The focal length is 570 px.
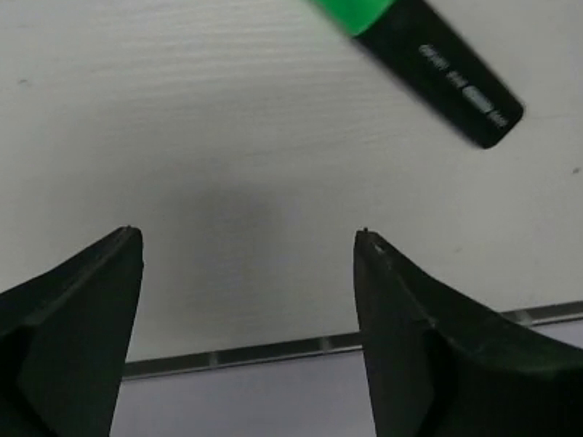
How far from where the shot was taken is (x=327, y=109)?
225 millimetres

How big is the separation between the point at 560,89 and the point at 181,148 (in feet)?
0.509

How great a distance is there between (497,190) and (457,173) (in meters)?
0.021

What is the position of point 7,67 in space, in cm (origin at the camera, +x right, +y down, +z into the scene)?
(-10.6, -5.6, 20.4)

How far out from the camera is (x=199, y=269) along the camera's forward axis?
0.815 feet

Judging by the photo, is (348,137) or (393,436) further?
(348,137)

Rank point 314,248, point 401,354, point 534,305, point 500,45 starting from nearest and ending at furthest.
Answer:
point 401,354
point 500,45
point 314,248
point 534,305

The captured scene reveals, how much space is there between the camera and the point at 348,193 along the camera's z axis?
9.49 inches

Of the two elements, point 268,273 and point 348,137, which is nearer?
point 348,137

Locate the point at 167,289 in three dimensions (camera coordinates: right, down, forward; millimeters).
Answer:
(-54, 31, 251)

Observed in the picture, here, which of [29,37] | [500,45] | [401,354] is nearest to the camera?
[401,354]

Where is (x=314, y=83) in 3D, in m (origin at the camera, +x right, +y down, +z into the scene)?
(0.009, -0.053, 0.220)

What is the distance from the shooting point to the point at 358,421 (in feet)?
0.954

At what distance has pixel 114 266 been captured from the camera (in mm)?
127

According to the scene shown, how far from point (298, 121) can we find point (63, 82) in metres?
0.092

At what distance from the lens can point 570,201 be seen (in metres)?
0.254

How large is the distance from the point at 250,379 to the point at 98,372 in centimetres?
16.4

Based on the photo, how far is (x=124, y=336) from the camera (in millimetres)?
136

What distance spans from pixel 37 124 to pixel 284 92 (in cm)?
9.7

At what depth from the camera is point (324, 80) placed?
0.721ft

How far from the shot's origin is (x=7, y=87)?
0.208 metres

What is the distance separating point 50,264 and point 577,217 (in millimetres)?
231
